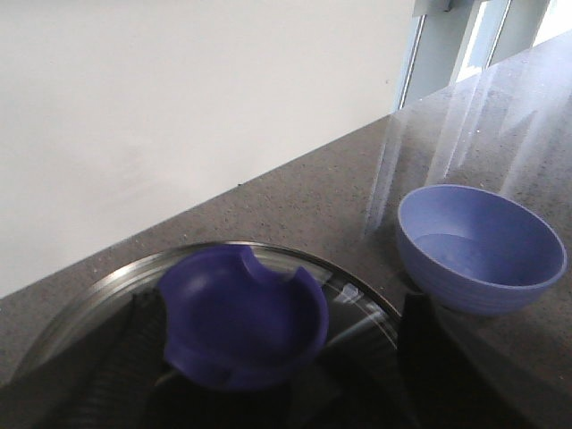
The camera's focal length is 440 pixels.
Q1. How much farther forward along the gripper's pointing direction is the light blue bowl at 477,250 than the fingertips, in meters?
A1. 0.315 m

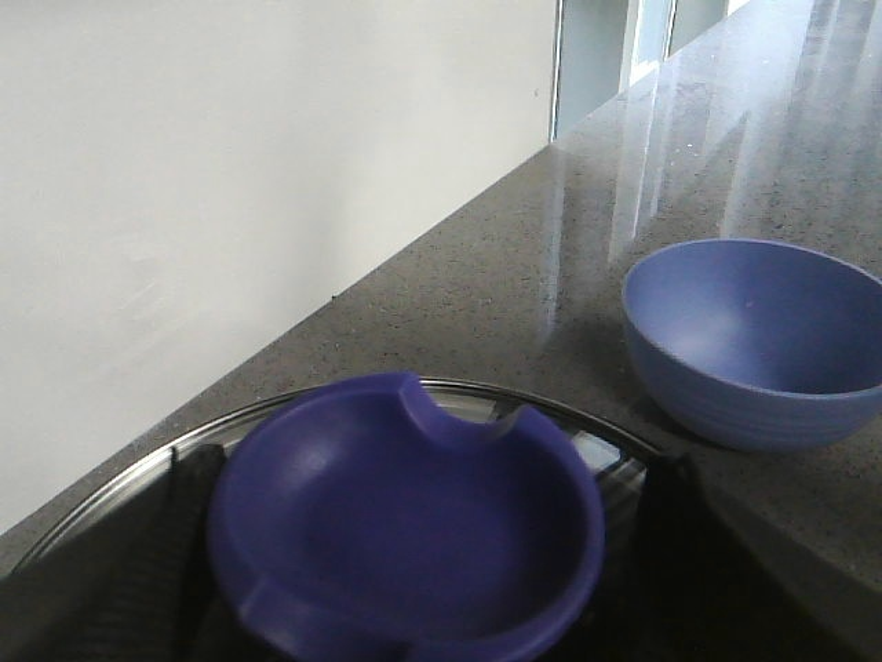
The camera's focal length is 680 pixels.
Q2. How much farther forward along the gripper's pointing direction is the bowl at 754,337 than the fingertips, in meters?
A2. 0.300 m

